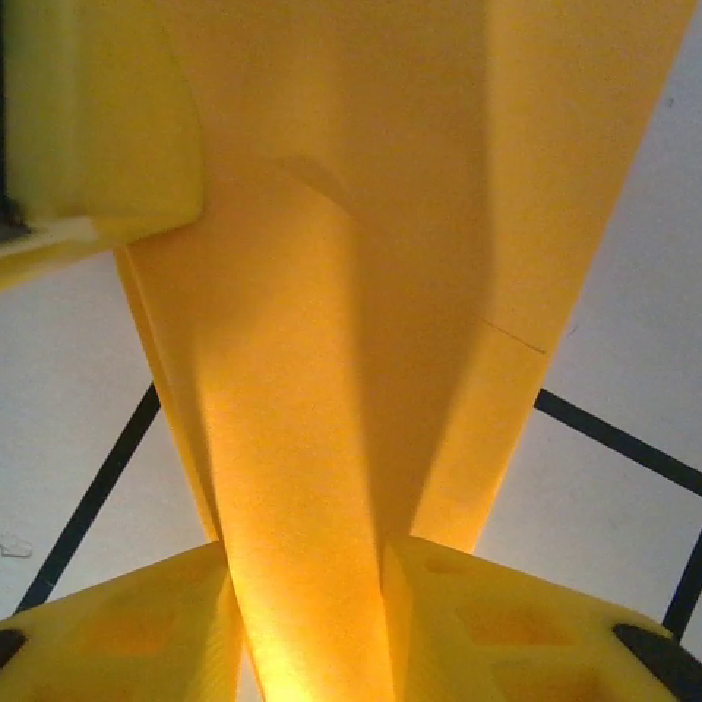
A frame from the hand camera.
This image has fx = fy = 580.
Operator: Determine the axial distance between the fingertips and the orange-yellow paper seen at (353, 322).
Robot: 0.028 m more.
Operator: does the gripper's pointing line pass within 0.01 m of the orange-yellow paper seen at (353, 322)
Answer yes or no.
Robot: no
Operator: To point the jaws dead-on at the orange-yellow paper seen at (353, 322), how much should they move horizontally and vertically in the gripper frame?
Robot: You'd move 0.007 m right and 0.032 m up.
